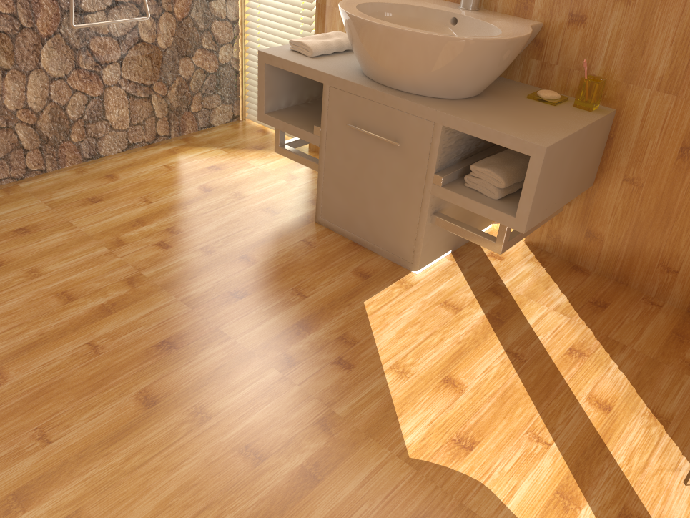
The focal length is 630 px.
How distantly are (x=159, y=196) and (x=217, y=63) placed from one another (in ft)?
2.74

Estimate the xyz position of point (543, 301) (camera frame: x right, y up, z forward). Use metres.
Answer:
(0.65, -0.14, 2.08)

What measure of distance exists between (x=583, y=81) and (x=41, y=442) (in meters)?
1.79

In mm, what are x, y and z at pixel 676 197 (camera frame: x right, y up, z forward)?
(1038, 192, 1987)

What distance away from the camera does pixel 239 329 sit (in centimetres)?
184

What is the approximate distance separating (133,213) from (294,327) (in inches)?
34.9

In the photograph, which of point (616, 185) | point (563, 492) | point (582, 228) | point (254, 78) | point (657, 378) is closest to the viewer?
point (563, 492)

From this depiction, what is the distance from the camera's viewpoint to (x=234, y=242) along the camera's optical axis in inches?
88.1

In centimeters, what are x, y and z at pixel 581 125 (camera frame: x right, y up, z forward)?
(69, 39, 185)

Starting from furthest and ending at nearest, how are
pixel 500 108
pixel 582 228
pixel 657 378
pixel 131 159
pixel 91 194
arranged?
pixel 131 159
pixel 91 194
pixel 582 228
pixel 500 108
pixel 657 378

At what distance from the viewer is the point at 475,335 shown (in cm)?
190

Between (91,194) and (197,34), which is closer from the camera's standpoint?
(91,194)

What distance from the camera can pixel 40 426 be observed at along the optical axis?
148 centimetres

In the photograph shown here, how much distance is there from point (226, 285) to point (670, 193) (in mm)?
1431

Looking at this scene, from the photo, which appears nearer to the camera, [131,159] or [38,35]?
[38,35]

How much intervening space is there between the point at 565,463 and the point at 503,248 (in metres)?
0.67

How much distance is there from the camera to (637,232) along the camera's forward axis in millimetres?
2109

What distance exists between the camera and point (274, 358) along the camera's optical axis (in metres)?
1.74

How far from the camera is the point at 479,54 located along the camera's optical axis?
5.97 feet

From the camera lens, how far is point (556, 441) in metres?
1.57

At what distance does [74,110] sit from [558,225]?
6.32 feet

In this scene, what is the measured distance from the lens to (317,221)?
2401 millimetres

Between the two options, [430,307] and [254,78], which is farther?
[254,78]
